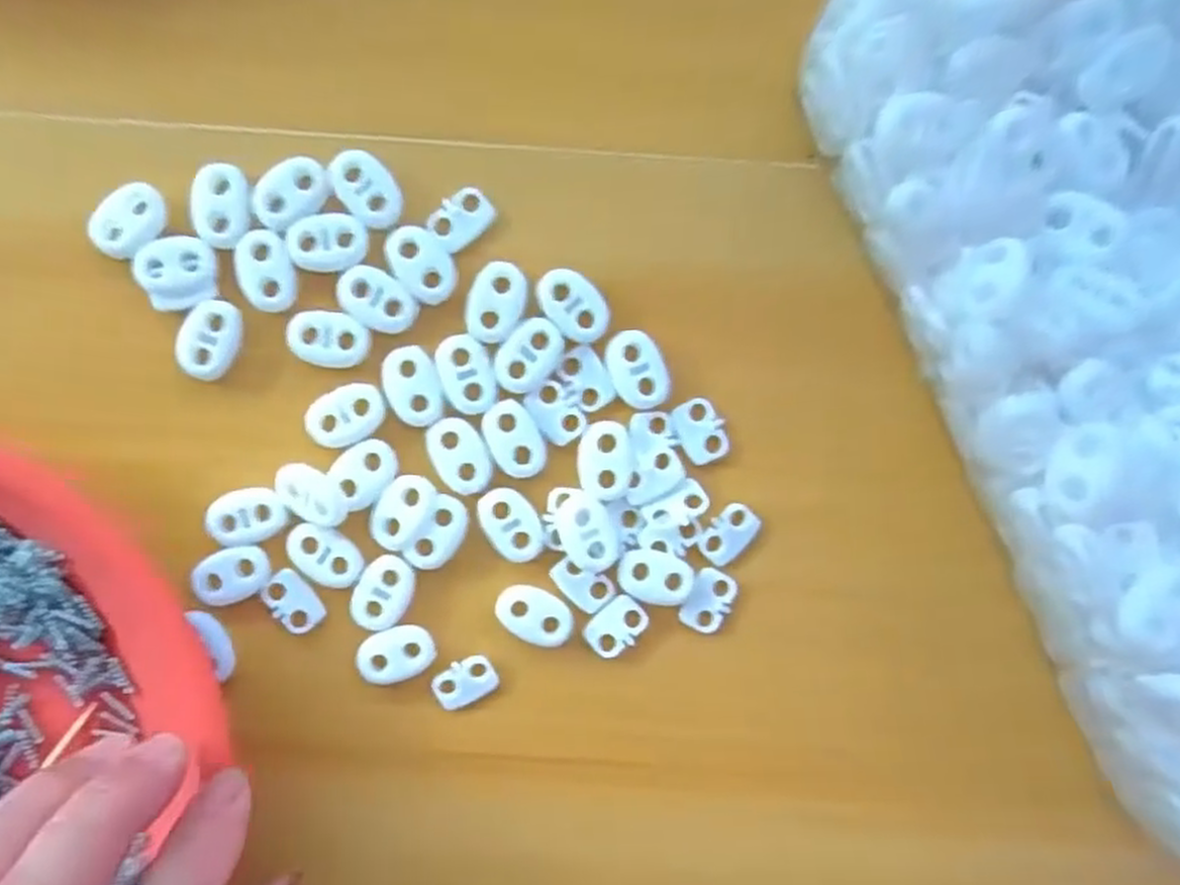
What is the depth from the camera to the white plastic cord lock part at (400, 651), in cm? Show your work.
Opposite edges: (355, 655), (436, 655)
True size parallel to the image plane ~ 2.3 cm
Size in pixels = 436 - 355 = 81 px
Focal length ~ 810 px
Depth = focal length * true size / size in pixels = 810 * 2.3 / 81 = 23.0 cm
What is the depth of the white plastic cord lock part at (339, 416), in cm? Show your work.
Opposite edges: (308, 435), (383, 397)
True size parallel to the image plane ~ 2.4 cm
Size in pixels = sqrt((383 - 308)**2 + (435 - 397)**2) = 84 px
Depth = focal length * true size / size in pixels = 810 * 2.4 / 84 = 23.1 cm
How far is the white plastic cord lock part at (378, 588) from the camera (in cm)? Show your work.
Opposite edges: (404, 560), (363, 629)
True size parallel to the image plane ~ 2.3 cm
Size in pixels = sqrt((404 - 363)**2 + (629 - 560)**2) = 80 px
Depth = focal length * true size / size in pixels = 810 * 2.3 / 80 = 23.3 cm
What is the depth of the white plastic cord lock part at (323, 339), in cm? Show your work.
Opposite edges: (286, 339), (371, 339)
True size parallel to the image plane ~ 2.4 cm
Size in pixels = 371 - 286 = 85 px
Depth = focal length * true size / size in pixels = 810 * 2.4 / 85 = 22.9 cm
